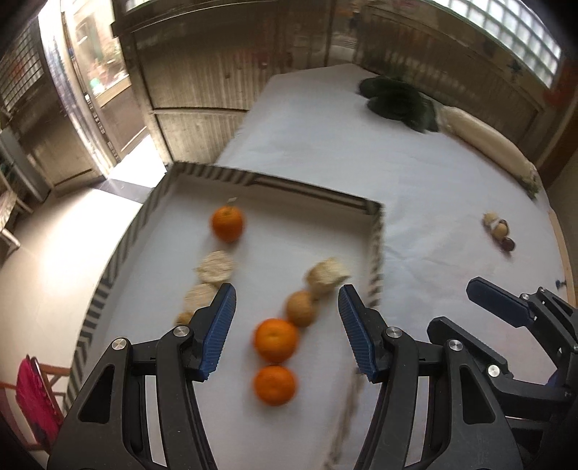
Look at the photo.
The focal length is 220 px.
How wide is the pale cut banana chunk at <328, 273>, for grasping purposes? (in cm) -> 3cm
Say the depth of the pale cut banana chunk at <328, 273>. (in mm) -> 162mm
